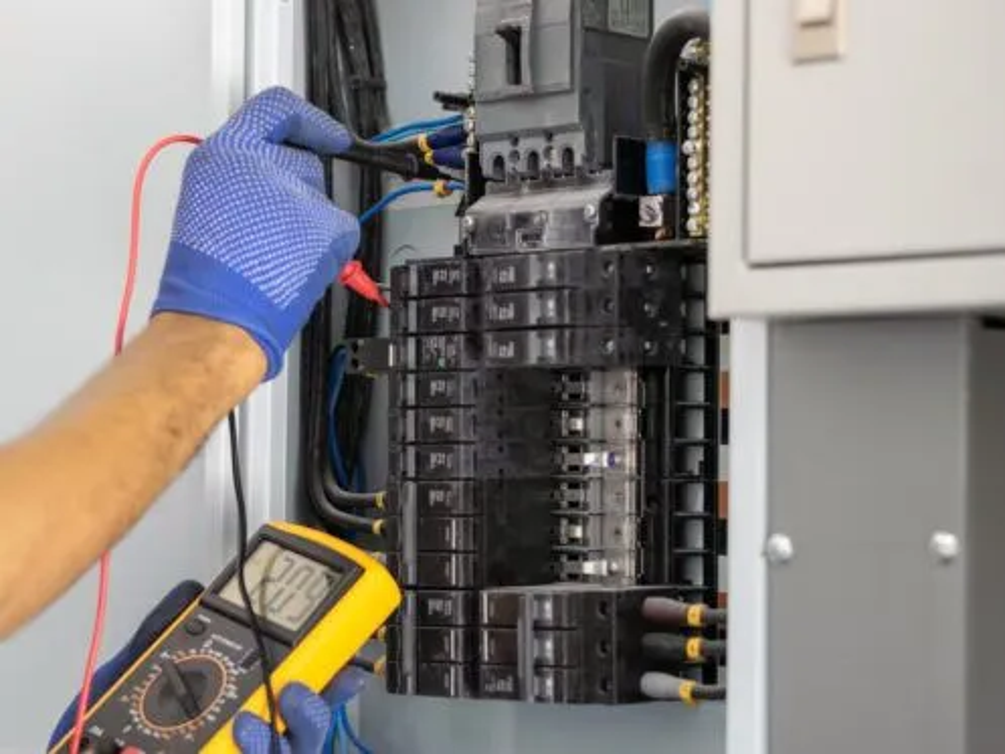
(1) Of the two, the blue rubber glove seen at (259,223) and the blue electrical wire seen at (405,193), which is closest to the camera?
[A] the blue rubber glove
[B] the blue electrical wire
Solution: [A] the blue rubber glove
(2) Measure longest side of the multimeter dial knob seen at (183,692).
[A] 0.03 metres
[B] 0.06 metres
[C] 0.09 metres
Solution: [B] 0.06 metres
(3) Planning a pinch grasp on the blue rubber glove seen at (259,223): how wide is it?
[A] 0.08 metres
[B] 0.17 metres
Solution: [A] 0.08 metres
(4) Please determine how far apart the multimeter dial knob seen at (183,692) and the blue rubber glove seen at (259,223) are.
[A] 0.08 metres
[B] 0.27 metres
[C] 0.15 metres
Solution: [B] 0.27 metres
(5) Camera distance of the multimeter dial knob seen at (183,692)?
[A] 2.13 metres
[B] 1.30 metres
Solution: [B] 1.30 metres
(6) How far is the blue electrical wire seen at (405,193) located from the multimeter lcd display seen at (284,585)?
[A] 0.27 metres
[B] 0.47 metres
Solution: [A] 0.27 metres
